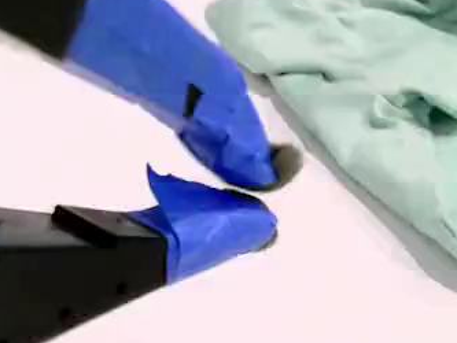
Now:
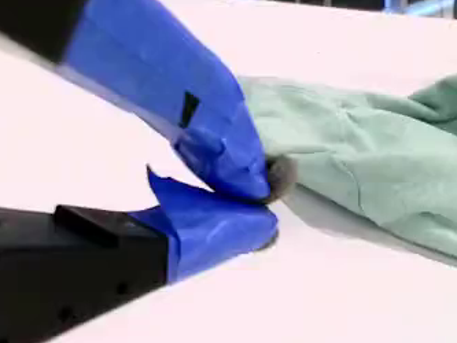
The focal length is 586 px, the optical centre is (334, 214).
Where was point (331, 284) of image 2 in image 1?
[329, 225]
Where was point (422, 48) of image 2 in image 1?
out of view
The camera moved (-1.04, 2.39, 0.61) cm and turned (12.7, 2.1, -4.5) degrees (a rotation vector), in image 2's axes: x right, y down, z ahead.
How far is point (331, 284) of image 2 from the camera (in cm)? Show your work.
Match in image 1: (329, 225)
Lens distortion: too large to triangulate
Estimated depth ≈ 19.8 cm
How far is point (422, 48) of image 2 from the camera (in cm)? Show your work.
Match in image 1: out of view, so can't triangulate
Estimated depth ≈ 45.2 cm
